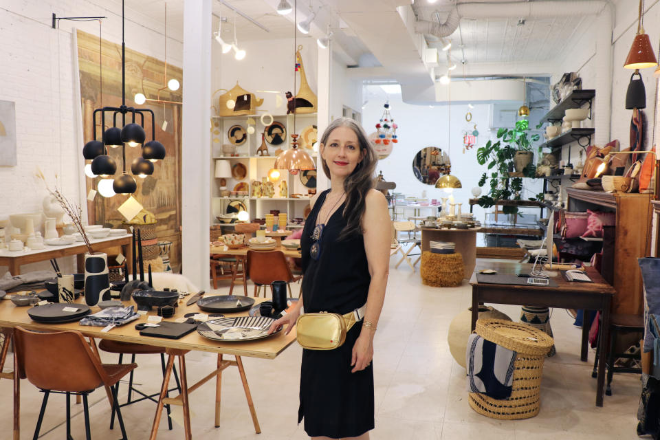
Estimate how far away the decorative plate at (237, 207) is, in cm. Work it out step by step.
Endpoints: (226, 208), (246, 207)
Actual span ≈ 37.7 cm
Span in the image = √((246 − 226)² + (208 − 207)²) = 20 px
Focal length ≈ 510 px
Depth = focal length × actual span / span in the image = 510 × 37.7 / 20 = 961.4 cm
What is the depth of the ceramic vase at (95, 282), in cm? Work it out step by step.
Endpoints: (95, 253), (97, 304)
Actual span ≈ 30.1 cm
Span in the image = √((97 − 95)² + (304 − 253)²) = 51 px
Depth = focal length × actual span / span in the image = 510 × 30.1 / 51 = 301.0 cm
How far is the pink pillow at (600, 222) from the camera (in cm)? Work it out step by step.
Endpoints: (581, 236), (614, 215)
Actual span ≈ 38.1 cm
Span in the image = √((614 − 581)² + (236 − 215)²) = 39 px
Depth = focal length × actual span / span in the image = 510 × 38.1 / 39 = 498.2 cm
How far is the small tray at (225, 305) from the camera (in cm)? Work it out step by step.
Endpoints: (196, 304), (254, 304)
Actual span ≈ 33.6 cm
Span in the image = 254 − 196 = 58 px
Depth = focal length × actual span / span in the image = 510 × 33.6 / 58 = 295.4 cm
